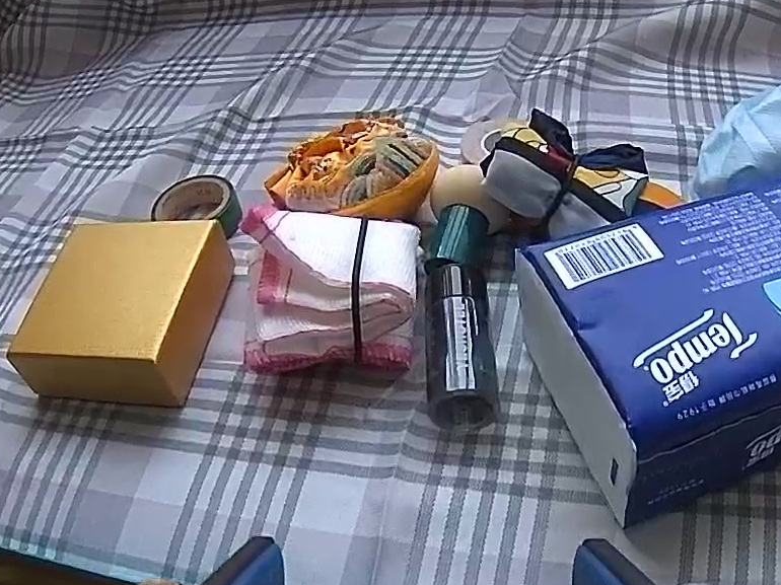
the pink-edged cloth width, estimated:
6.6 centimetres
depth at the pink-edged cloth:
29.7 centimetres
